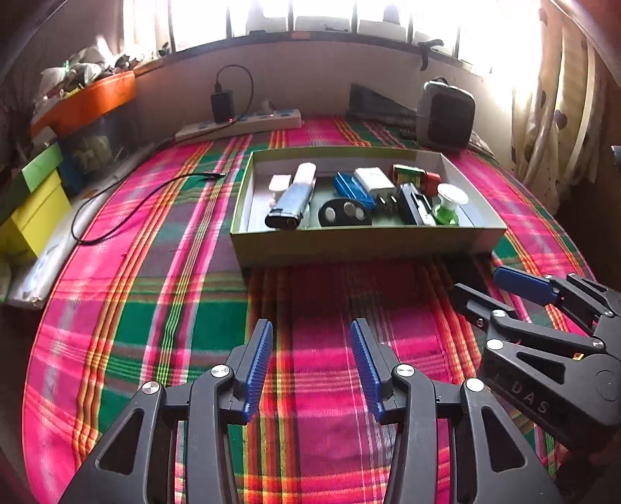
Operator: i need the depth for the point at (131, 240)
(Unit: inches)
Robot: 8.1
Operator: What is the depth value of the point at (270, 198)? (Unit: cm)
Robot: 23.8
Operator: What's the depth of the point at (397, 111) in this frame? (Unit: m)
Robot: 0.429
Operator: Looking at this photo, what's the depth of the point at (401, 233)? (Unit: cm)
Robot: 16.1
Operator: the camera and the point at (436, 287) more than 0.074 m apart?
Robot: Yes.
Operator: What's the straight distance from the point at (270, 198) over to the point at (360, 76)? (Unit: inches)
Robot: 16.8
